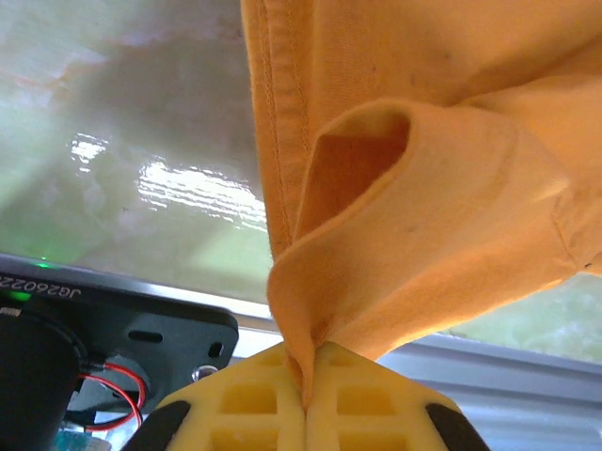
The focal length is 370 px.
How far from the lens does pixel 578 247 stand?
0.581 ft

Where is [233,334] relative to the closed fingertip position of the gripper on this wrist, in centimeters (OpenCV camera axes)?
(-3.6, 2.8, 9.8)

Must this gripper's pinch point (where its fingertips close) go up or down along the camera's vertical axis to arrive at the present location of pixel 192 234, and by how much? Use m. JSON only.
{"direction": "up", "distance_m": 0.026}

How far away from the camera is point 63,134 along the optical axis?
139 mm

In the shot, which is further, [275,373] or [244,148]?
[244,148]

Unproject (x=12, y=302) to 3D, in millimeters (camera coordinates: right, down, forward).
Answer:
(-124, 33, 157)

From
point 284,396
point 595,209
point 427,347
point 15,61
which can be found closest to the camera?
point 284,396

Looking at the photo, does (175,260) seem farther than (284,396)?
Yes

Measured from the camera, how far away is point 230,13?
0.132 m

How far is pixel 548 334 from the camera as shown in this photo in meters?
0.261

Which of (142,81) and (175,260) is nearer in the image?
(142,81)

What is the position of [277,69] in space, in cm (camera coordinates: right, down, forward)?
(-0.8, -5.2, 12.3)

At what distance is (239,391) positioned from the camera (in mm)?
70

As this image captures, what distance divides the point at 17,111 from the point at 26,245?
2.22 inches

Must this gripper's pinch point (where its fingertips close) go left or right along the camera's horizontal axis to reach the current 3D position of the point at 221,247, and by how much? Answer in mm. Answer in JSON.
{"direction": "left", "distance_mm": 39}

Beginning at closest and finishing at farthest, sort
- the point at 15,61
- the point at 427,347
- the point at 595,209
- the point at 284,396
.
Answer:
the point at 284,396, the point at 15,61, the point at 595,209, the point at 427,347

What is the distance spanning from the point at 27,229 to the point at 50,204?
0.051ft

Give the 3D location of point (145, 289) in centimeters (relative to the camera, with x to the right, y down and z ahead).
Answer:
(-7.5, 3.1, 17.7)

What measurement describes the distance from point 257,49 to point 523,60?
0.357 feet

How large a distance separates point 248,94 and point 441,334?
188 mm

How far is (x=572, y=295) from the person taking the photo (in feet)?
0.811

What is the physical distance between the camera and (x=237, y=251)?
0.582ft

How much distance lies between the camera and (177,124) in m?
0.145

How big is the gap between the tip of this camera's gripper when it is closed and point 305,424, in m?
0.037

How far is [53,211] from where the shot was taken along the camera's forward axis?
151mm

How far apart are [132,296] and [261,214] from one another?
0.075m

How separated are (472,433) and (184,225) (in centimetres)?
13.9
